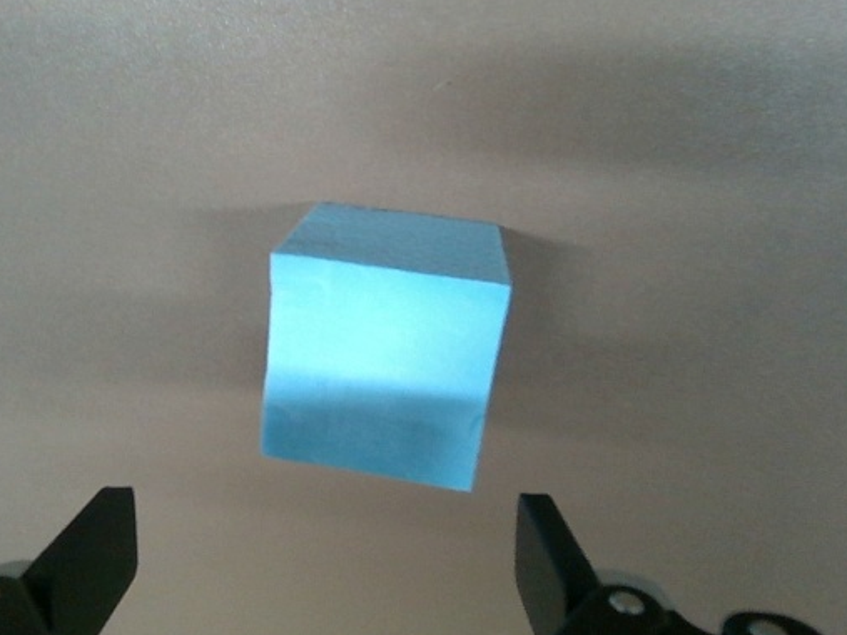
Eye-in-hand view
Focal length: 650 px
How far left/right must the TCP travel to sit in line with the blue block (millimetres)?
Answer:
Right by 16 millimetres.
Estimate how far from the lens the blue block is. Answer in millimetres.
Answer:
151 millimetres.
